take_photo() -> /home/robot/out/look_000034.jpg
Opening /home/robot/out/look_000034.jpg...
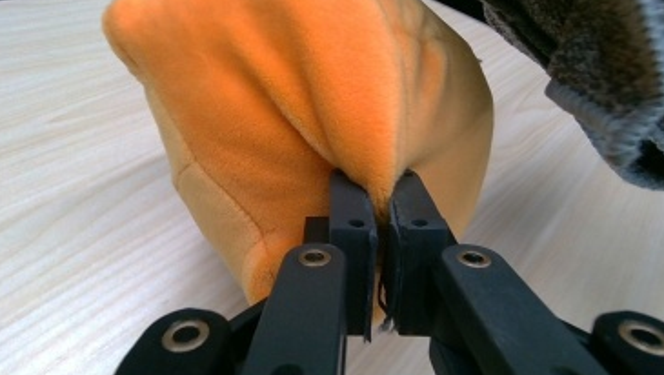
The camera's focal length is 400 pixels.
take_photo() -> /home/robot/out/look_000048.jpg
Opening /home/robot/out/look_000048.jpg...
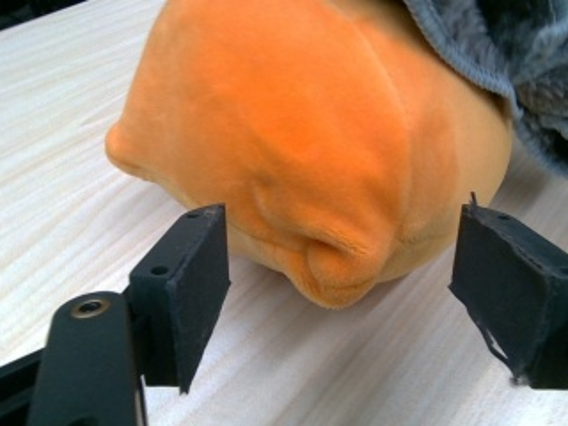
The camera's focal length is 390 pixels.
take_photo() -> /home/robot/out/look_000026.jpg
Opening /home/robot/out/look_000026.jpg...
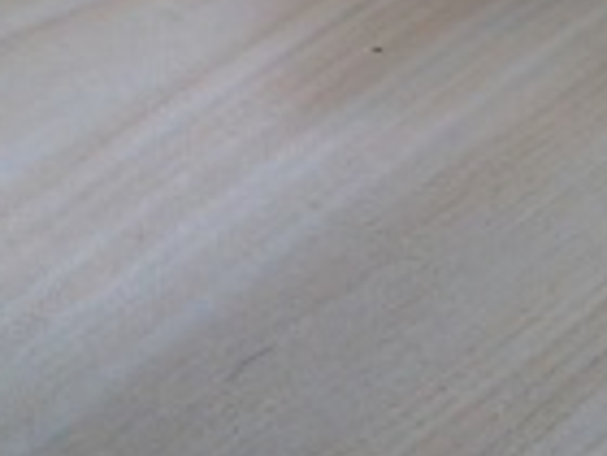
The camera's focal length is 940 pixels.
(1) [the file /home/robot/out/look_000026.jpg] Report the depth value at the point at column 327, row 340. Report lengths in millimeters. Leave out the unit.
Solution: 141
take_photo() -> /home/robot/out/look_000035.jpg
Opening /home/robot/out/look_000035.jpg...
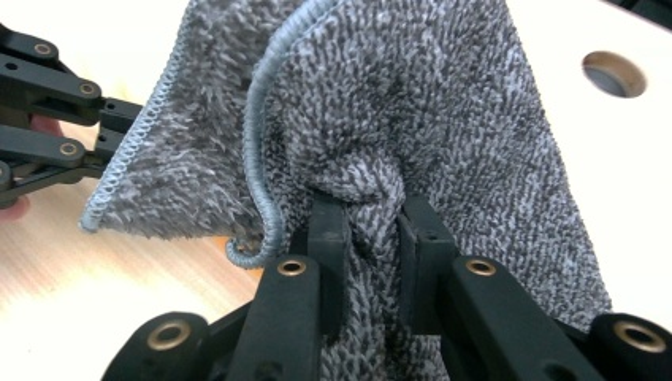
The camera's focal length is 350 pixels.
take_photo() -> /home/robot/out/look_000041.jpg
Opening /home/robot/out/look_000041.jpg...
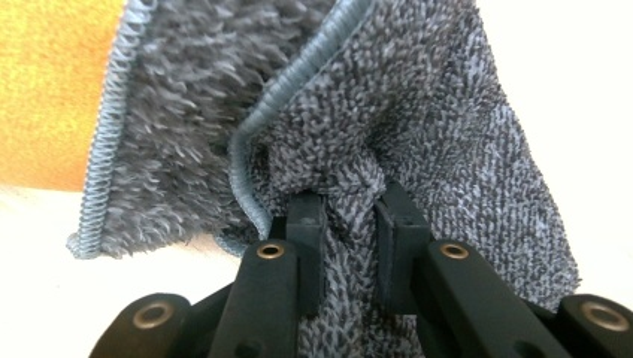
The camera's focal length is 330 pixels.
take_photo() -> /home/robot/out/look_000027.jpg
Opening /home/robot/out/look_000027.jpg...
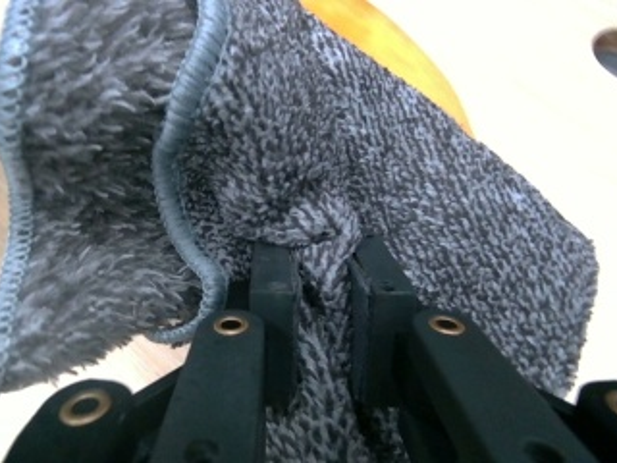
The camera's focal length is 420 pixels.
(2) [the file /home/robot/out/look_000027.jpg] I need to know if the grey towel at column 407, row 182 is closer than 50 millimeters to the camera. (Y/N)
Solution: N
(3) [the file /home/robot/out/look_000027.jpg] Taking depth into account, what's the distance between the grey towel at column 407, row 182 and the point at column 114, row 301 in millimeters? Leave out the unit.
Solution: 74
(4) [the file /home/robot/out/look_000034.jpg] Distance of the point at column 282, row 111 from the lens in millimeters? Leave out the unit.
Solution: 93
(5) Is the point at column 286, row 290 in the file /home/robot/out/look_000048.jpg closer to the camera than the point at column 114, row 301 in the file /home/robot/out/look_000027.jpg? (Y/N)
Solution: N
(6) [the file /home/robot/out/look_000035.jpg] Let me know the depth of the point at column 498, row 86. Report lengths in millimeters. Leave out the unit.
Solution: 97
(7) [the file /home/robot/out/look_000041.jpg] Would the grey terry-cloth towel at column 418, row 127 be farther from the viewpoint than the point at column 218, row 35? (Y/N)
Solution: Y
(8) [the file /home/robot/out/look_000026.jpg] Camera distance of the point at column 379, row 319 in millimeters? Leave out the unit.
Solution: 144
